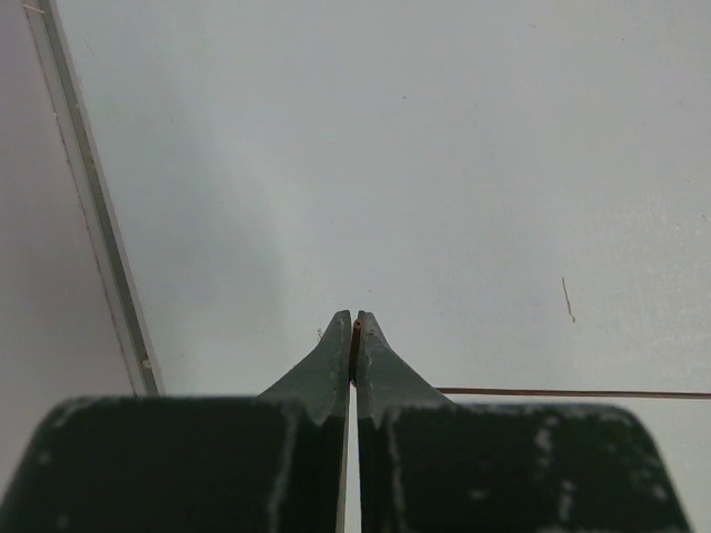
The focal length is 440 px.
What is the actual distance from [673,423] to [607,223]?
116 mm

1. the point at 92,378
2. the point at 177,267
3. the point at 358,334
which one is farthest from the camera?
the point at 92,378

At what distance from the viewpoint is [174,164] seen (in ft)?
0.821

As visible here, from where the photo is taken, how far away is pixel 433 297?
0.241m

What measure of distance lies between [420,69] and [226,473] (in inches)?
9.29

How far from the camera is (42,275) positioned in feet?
0.876

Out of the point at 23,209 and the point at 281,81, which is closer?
the point at 281,81

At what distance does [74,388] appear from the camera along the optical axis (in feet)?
0.890

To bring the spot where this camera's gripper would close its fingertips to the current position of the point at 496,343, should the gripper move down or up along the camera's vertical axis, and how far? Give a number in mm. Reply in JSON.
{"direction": "down", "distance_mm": 23}

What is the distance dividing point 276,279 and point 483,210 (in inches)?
4.81

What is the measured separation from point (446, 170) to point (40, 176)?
25.7 centimetres

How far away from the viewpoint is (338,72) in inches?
9.22

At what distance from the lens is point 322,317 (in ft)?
0.820

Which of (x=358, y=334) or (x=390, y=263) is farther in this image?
(x=390, y=263)

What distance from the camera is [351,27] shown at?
23.1 centimetres

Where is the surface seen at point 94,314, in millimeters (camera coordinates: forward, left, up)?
(298, 183, -31)

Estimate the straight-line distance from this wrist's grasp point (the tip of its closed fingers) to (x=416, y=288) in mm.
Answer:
99

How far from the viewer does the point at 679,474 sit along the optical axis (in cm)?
23.6

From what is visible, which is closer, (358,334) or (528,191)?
(358,334)

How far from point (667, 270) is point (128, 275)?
30.4 cm

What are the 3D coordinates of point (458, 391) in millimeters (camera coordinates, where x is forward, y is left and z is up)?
(246, -56, -69)

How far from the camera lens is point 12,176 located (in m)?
0.260

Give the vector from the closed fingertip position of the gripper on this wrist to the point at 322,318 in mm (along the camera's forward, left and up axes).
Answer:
(101, 19, -10)

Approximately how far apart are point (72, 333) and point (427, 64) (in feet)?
0.893

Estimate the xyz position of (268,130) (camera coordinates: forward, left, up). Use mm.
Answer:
(242, 51, 78)

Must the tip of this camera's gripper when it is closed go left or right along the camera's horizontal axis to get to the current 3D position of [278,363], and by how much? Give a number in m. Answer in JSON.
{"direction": "left", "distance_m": 0.046}

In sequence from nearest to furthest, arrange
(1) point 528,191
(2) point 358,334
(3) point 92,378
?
(2) point 358,334, (1) point 528,191, (3) point 92,378
